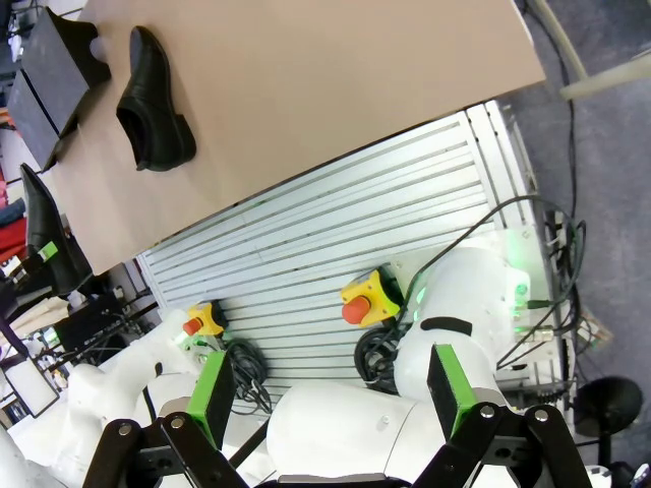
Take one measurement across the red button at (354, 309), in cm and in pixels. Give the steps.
Physical size ~ 4.8 cm
Opposite edges: (347, 321), (364, 297)
Size in the image = sqrt((364 - 347)**2 + (321 - 297)**2) = 29 px
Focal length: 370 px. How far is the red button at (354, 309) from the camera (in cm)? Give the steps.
Distance = focal length * physical size / size in the image = 370 * 4.8 / 29 = 61.2 cm
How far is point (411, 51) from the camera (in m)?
0.353
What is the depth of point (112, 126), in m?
0.659
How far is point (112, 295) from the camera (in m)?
2.875
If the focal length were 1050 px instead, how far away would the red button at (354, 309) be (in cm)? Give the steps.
Distance = focal length * physical size / size in the image = 1050 * 4.8 / 29 = 173.8 cm
